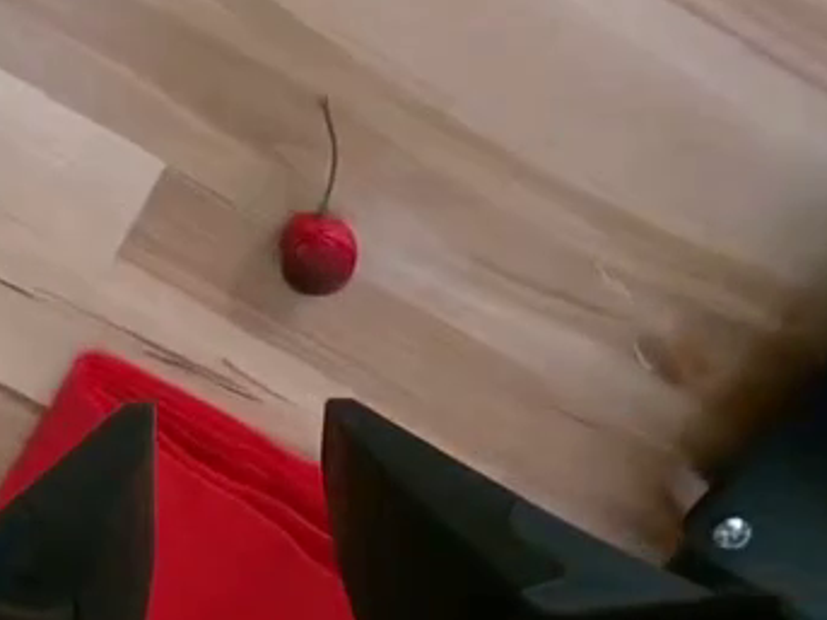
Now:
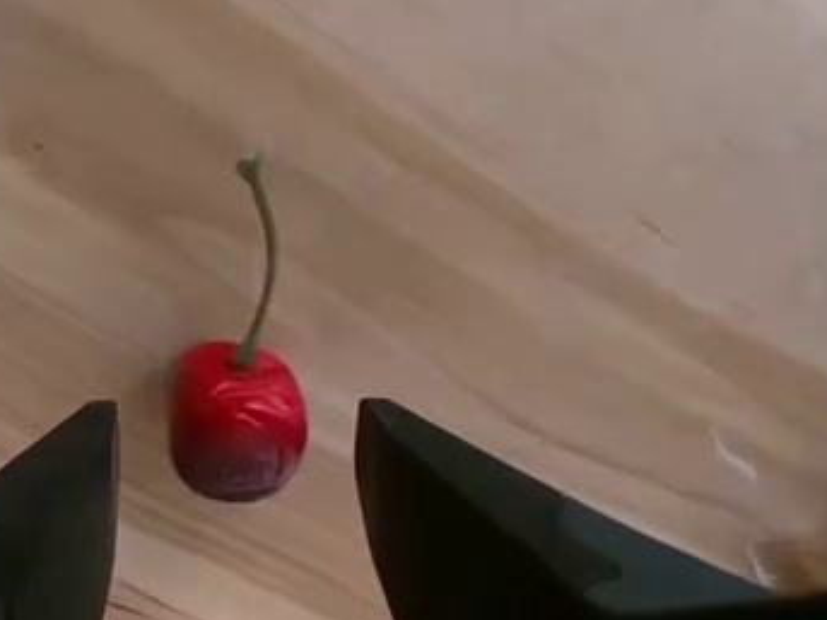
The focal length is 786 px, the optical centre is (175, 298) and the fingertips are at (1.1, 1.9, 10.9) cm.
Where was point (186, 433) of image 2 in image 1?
[287, 261]
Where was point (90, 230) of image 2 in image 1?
[238, 153]
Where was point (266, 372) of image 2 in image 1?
[332, 222]
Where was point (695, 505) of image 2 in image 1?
[595, 315]
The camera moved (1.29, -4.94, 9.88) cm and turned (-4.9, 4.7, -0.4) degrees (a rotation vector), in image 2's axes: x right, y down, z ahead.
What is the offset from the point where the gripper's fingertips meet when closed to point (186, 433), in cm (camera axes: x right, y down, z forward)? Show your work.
In image 1: (287, 261)
Lens distortion: small
Without the rotation = (287, 261) rotated by (4.9, -4.7, 0.4) degrees = (223, 194)
Disparity in y = 194 - 433 = -239 px
Pixels from centre = 194 - 298 = -104 px
Depth = (focal length · move down - pixels from centre · move ahead) / disparity = (786 · (-4.94) - (-104) · 9.88) / (-239) = (-3882.84 - (-1027.52)) / (-239) = -2855.32 / (-239) = 11.9 cm
Right of the camera = (x - centre x) · depth / focal length = (186 - 175) · 11.9 / 786 = 0.2 cm
Down from the camera = (y - centre y) · depth / focal length = (433 - 298) · 11.9 / 786 = 2.0 cm
From the fingertips = (right, down, depth) - fingertips = (0.2, 2.0, 11.9) - (1.1, 1.9, 10.9) = (-0.9, 0.1, 1.0) cm
Between the fingers? maybe
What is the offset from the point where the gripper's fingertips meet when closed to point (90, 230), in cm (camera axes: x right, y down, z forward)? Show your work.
In image 1: (238, 153)
Lens distortion: small
Without the rotation = (238, 153) rotated by (4.9, -4.7, 0.4) degrees = (175, 83)
Disparity in y = 83 - 230 = -147 px
Pixels from centre = 83 - 298 = -215 px
Depth = (focal length · move down - pixels from centre · move ahead) / disparity = (786 · (-4.94) - (-215) · 9.88) / (-147) = (-3882.84 - (-2124.2)) / (-147) = -1758.64 / (-147) = 12.0 cm
Right of the camera = (x - centre x) · depth / focal length = (90 - 175) · 12.0 / 786 = -1.3 cm
Down from the camera = (y - centre y) · depth / focal length = (230 - 298) · 12.0 / 786 = -1.0 cm
From the fingertips = (right, down, depth) - fingertips = (-1.3, -1.0, 12.0) - (1.1, 1.9, 10.9) = (-2.4, -2.9, 1.1) cm
Between the fingers? no
